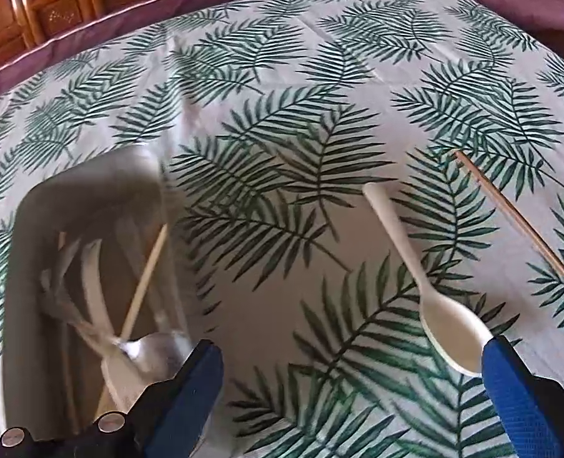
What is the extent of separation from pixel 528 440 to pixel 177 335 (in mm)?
180

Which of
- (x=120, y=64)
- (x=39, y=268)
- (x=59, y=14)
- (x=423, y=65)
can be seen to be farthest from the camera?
(x=59, y=14)

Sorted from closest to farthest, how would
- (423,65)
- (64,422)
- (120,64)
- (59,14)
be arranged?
(64,422) → (423,65) → (120,64) → (59,14)

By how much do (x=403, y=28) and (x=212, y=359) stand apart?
0.481m

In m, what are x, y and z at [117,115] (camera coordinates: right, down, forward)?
(-0.182, -0.121, 0.378)

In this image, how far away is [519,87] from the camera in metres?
0.345

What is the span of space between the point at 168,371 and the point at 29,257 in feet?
0.456

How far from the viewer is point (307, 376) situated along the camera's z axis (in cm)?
20.1

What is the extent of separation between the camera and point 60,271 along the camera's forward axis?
235mm

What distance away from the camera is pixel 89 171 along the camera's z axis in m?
0.257

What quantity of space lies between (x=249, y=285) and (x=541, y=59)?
1.537 feet

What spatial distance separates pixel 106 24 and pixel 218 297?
1001mm

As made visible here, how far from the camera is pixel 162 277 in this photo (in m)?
0.246

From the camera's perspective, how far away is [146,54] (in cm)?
46.3

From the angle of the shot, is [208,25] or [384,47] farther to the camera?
[208,25]

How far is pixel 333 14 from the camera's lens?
0.478 m

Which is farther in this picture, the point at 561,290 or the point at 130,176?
the point at 130,176

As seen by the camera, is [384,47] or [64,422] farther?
[384,47]

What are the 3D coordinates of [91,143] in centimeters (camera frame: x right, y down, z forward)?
(-19.9, -8.7, 35.5)

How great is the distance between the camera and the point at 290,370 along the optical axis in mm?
205

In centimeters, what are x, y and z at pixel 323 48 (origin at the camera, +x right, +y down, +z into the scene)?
(4.2, -21.0, 41.2)

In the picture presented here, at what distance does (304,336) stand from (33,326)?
17.9cm

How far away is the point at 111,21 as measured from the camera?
0.890 m
